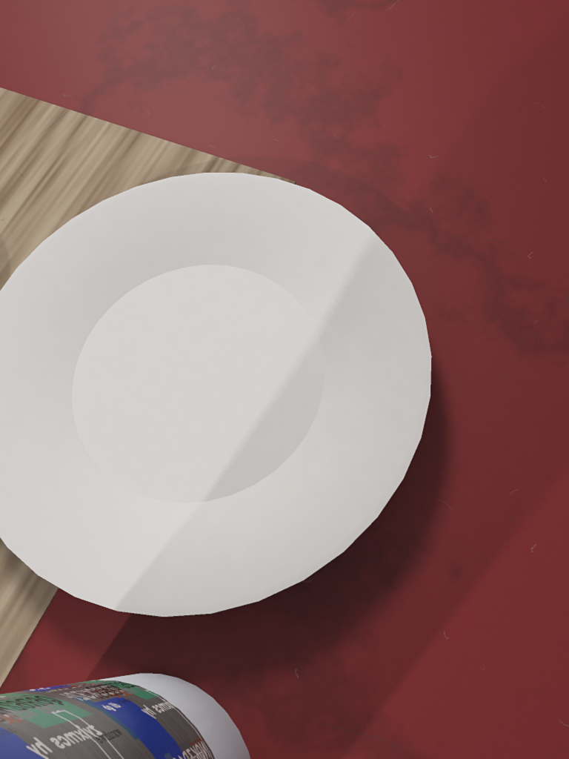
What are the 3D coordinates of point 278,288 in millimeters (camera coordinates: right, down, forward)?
(-3, -38, 256)

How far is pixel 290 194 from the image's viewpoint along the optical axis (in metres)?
0.26

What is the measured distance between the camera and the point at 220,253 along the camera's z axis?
0.864 ft

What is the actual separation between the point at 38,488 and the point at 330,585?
0.11 m

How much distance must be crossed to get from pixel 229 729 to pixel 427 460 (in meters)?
0.11

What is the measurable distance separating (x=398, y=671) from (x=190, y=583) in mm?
74

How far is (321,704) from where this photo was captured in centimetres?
19.9

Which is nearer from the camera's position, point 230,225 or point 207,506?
point 207,506

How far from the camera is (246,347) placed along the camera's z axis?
24.7cm

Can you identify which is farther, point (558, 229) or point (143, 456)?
point (558, 229)

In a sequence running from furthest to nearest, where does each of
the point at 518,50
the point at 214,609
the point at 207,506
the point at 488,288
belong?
the point at 518,50 > the point at 488,288 > the point at 207,506 > the point at 214,609

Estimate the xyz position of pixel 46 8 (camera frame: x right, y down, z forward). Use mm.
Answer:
(-136, -211, 351)

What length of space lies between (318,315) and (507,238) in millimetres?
87

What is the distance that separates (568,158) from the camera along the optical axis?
0.27 m

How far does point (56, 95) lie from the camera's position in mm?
322

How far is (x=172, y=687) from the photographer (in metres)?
0.19

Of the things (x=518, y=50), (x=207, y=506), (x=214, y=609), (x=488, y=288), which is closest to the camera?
(x=214, y=609)

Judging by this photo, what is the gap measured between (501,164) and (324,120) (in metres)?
0.09

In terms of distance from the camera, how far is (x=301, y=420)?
232 mm

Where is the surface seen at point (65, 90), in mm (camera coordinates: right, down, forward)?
(-115, -151, 323)

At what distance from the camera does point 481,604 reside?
205 mm

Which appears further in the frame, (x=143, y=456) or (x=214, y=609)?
(x=143, y=456)

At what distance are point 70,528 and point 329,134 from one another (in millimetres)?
207
